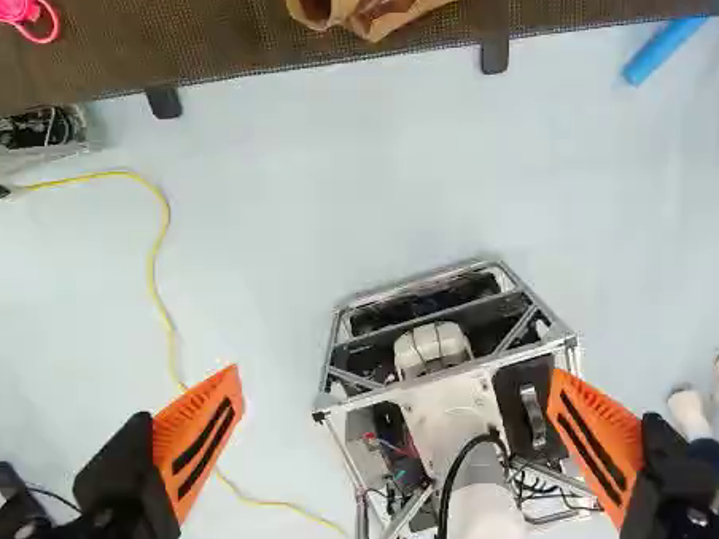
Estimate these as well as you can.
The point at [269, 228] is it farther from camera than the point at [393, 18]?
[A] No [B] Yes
[B] Yes
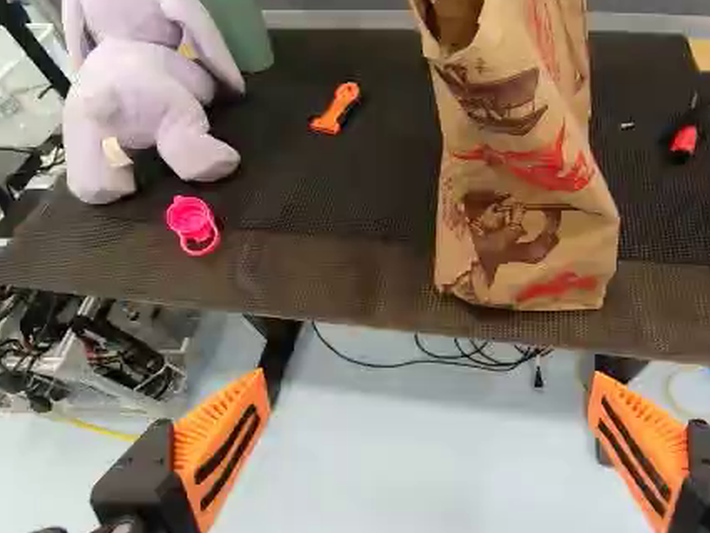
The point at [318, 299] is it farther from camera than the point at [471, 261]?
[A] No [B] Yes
[B] Yes
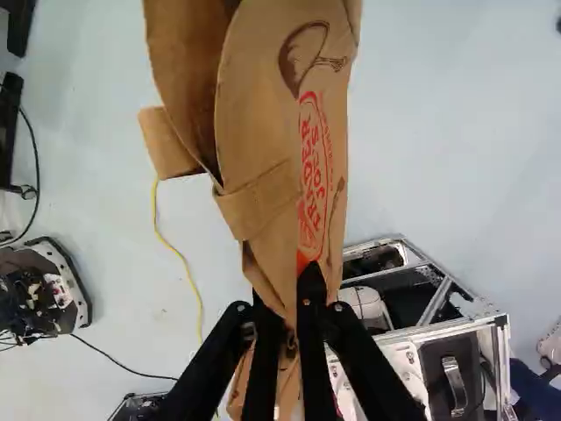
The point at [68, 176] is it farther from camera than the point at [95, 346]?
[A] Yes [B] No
[B] No
